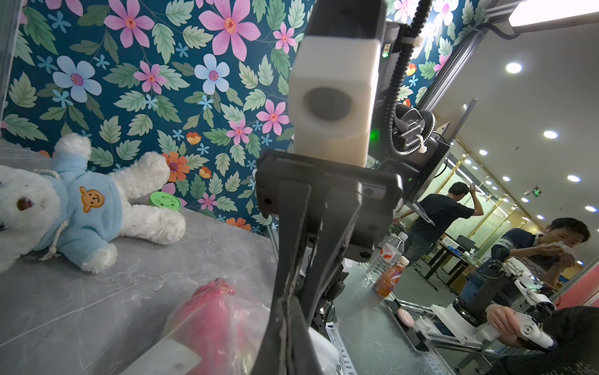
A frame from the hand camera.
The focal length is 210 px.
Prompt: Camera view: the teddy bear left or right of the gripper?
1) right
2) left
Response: 2)

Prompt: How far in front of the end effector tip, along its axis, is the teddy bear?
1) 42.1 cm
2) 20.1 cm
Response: 2)

